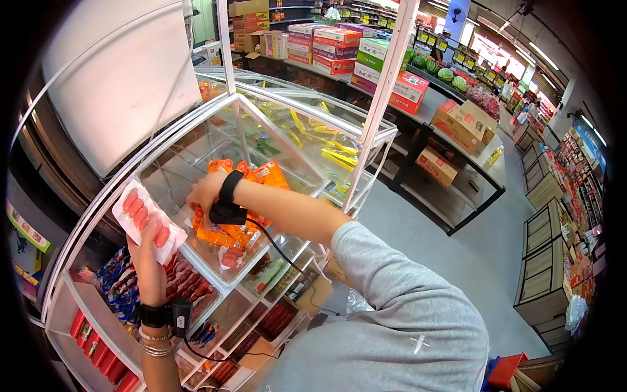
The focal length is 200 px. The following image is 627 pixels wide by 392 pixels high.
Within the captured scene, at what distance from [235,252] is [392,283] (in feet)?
1.055

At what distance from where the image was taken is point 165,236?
235 millimetres

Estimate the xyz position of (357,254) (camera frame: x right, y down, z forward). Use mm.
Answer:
(66, 76, 281)

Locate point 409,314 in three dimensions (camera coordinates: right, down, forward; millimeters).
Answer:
(106, 122, 175)

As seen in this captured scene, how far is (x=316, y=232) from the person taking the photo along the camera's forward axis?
0.329 meters

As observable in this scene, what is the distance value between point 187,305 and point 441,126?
5.167ft

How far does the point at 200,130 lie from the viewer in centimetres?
47.9

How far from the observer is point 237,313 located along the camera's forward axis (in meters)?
0.587

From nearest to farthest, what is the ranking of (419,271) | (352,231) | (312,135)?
(419,271) < (352,231) < (312,135)

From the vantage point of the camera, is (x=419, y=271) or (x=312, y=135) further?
(x=312, y=135)

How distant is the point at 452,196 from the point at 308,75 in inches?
72.89

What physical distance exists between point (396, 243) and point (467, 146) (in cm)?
103.7

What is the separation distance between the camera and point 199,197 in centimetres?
33.3

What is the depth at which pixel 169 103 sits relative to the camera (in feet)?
1.148

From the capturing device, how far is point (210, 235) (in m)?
0.386

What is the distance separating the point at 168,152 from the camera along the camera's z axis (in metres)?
0.435

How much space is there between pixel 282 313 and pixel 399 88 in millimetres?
1566

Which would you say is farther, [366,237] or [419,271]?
[366,237]

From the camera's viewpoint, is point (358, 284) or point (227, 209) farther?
point (227, 209)

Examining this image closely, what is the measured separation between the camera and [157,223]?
224 mm

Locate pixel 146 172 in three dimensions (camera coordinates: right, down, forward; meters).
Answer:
(-0.451, -0.082, 0.402)

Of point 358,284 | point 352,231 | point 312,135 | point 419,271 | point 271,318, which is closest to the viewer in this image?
point 419,271

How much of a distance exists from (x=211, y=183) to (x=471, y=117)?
172.4 centimetres
